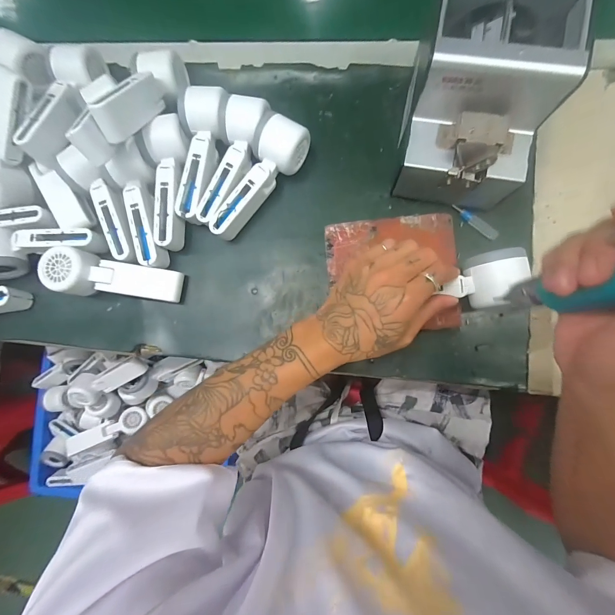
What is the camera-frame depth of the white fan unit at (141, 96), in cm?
37.5
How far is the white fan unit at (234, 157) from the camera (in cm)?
40.5
